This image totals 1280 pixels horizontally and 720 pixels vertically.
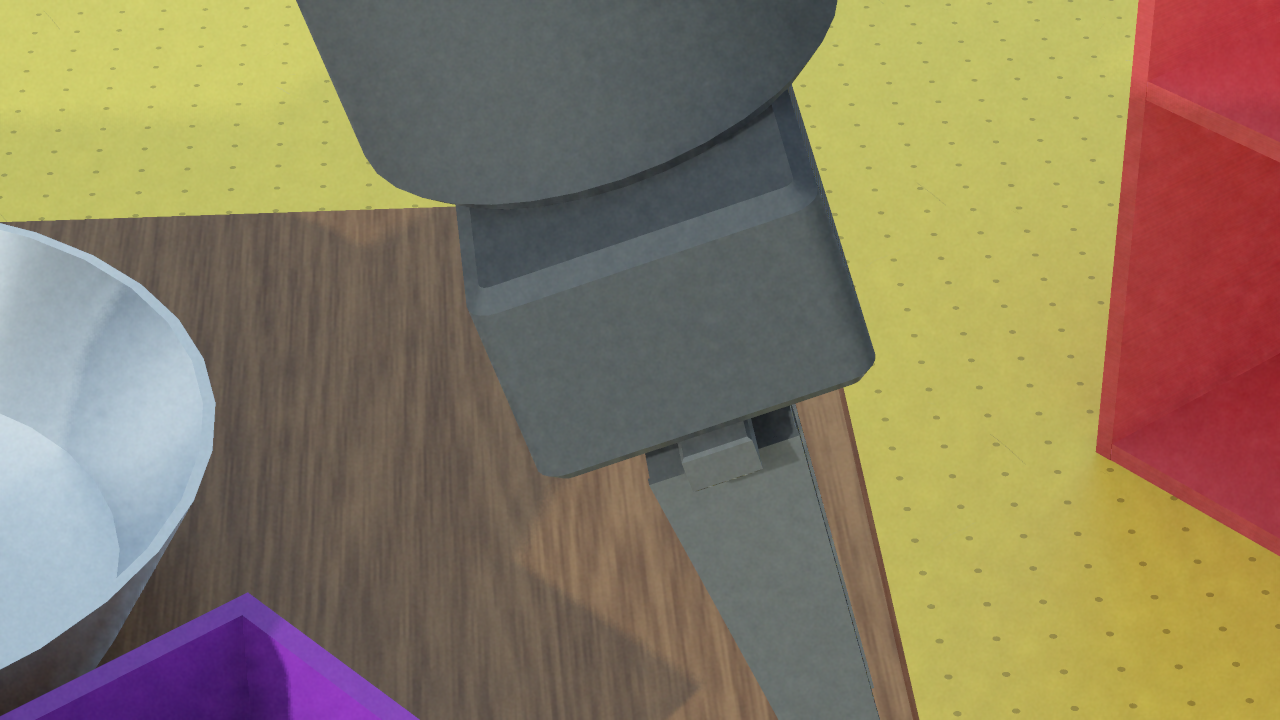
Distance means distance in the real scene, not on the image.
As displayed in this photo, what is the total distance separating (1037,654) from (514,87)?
56.17 inches

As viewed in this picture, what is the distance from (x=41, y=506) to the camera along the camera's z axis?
794mm

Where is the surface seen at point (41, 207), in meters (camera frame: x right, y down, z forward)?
(-0.432, -0.110, 2.231)

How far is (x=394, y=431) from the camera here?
0.830 meters

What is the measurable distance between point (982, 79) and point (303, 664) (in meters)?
1.775

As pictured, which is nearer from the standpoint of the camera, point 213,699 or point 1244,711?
point 213,699

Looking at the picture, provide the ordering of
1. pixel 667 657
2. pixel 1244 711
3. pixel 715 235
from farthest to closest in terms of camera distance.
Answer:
pixel 1244 711 > pixel 667 657 > pixel 715 235

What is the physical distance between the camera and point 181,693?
690mm

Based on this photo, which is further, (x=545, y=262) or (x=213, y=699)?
(x=213, y=699)

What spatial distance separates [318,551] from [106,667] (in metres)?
0.113

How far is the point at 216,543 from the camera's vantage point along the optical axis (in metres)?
0.787

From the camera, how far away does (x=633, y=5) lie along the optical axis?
15.54 inches

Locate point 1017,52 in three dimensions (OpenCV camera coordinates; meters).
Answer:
(0.297, -0.242, 2.438)

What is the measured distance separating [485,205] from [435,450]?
0.412 metres

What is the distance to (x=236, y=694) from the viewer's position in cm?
70.3

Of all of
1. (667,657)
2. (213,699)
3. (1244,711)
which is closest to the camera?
(213,699)

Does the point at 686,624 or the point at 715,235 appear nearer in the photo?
the point at 715,235

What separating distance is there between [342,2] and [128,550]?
1.274 feet

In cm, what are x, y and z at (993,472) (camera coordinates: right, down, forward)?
(22.2, 7.1, 194.6)

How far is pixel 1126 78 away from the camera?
2.401 meters

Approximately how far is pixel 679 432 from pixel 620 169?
37mm

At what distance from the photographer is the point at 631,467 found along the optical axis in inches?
32.10

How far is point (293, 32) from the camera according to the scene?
8.099 ft
